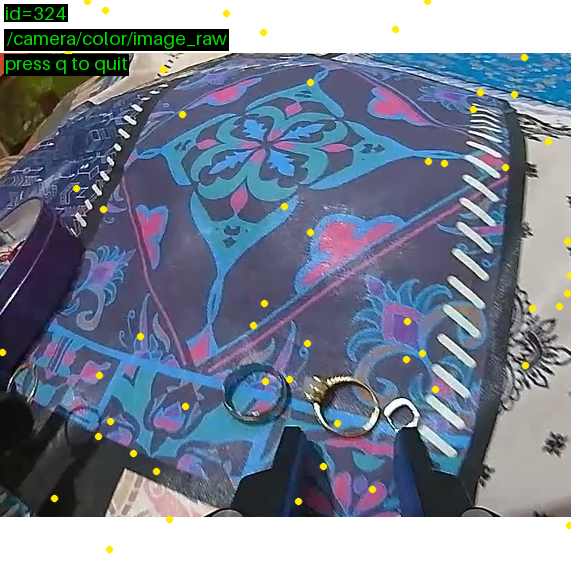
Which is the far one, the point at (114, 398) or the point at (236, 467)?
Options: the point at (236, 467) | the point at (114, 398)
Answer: the point at (114, 398)
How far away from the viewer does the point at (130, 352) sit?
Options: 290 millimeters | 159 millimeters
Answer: 159 millimeters
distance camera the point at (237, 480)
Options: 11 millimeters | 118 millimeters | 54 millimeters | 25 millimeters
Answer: 118 millimeters
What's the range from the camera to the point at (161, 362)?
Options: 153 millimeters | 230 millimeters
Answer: 153 millimeters
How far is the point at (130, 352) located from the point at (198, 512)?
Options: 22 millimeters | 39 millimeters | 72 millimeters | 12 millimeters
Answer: 72 millimeters
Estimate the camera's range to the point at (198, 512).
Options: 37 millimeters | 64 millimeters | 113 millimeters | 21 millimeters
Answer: 113 millimeters
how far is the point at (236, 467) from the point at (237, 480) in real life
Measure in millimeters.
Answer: 4 millimeters
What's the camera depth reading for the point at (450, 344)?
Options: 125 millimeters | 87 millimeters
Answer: 125 millimeters
